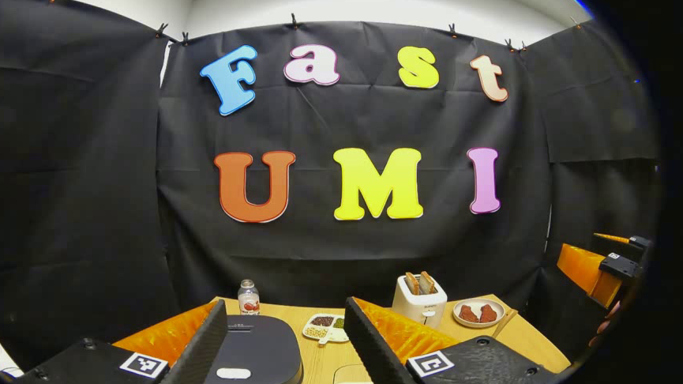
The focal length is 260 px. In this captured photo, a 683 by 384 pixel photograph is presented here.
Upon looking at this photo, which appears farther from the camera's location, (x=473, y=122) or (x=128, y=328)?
(x=473, y=122)

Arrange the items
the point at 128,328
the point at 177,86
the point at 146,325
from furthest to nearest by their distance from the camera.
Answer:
the point at 177,86
the point at 146,325
the point at 128,328

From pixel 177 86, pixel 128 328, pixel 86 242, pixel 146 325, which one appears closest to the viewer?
pixel 86 242

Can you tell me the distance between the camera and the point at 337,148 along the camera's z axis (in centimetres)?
92.1

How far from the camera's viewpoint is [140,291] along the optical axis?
0.649 meters

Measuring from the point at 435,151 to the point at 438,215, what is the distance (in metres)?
0.284

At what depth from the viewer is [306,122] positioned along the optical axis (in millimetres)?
913

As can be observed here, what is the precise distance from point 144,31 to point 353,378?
1539mm

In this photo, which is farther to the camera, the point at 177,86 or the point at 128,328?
the point at 177,86

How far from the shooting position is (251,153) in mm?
883

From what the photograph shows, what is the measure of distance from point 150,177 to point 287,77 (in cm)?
70.8

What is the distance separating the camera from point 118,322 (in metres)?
0.508

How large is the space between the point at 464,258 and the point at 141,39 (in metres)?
1.679

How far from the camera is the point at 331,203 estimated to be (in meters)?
0.916

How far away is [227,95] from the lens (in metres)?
0.861

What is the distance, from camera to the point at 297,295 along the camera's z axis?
86.4 centimetres

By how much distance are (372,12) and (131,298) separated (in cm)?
182.6

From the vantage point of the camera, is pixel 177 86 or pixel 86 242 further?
pixel 177 86

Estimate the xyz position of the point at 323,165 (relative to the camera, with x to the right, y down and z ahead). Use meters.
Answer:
(-0.065, -0.110, 0.917)

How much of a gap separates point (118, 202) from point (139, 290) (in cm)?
39.2

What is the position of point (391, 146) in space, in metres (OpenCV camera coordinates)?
(0.194, -0.194, 0.940)

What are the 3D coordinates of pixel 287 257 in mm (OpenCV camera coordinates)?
(-189, 274, 872)

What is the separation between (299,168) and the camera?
905mm
